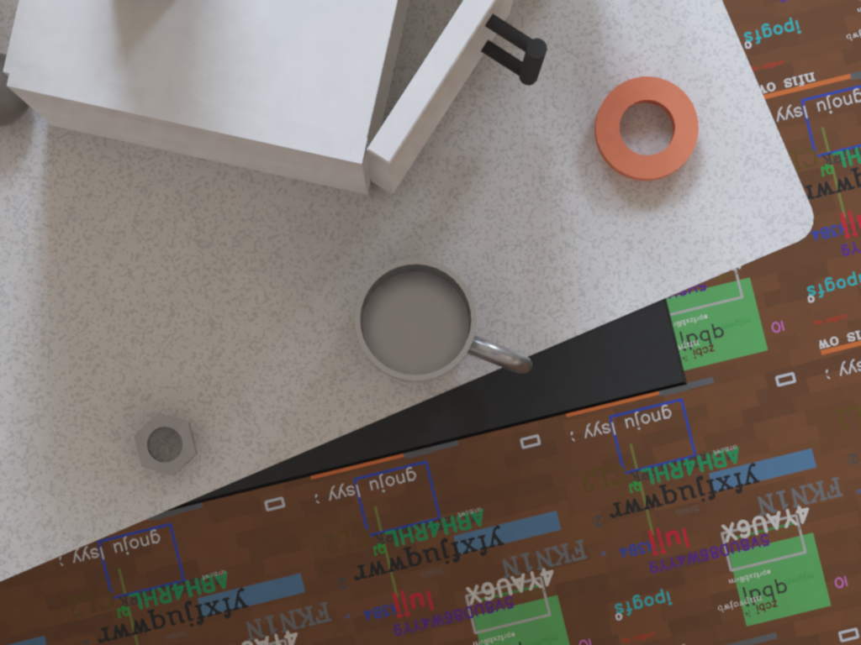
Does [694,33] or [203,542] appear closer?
[694,33]

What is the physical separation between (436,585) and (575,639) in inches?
4.50

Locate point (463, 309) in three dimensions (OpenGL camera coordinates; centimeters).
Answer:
(1.9, 0.8, -208.9)

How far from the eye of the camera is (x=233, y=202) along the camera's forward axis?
2.094 metres

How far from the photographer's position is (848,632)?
2.780 meters

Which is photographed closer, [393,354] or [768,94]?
[393,354]

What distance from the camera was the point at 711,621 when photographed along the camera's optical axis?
9.119 ft

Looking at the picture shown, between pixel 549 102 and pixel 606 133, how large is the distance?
42mm

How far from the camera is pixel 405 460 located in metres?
2.783

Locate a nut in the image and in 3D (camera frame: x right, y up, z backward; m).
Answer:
(145, 443), at (-0.163, -0.069, -2.072)

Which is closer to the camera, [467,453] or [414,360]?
[414,360]

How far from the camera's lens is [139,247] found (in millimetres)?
2093

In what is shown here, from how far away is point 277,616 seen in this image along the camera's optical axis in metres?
2.778

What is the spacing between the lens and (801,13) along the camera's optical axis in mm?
2796

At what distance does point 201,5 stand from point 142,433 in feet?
1.016

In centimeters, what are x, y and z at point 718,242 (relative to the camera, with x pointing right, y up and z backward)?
(16.7, 4.6, -209.5)

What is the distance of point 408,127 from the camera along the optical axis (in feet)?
6.122

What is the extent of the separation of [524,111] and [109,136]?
0.240 meters
